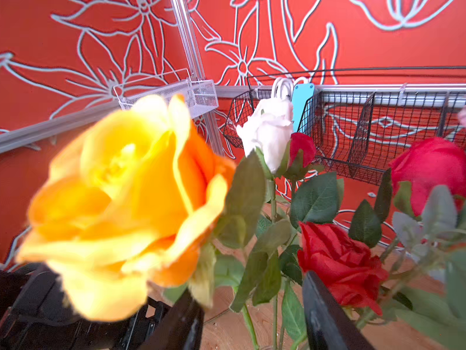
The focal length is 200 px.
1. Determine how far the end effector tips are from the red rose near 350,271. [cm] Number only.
8.4
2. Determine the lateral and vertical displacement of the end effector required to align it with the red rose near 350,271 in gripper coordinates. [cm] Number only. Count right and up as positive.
6.9, -3.6
